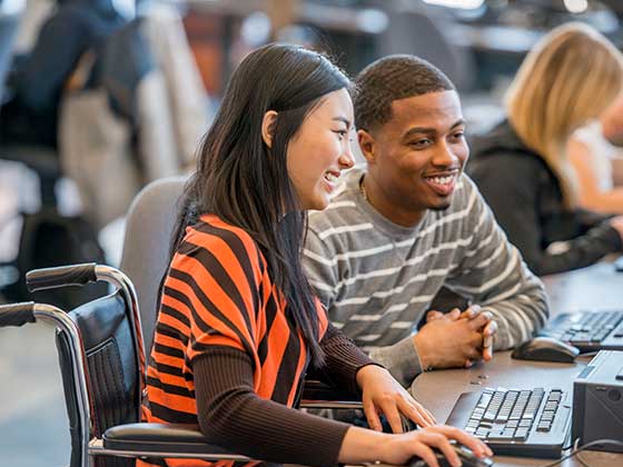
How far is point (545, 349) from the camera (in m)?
3.465
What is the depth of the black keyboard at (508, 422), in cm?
313.6
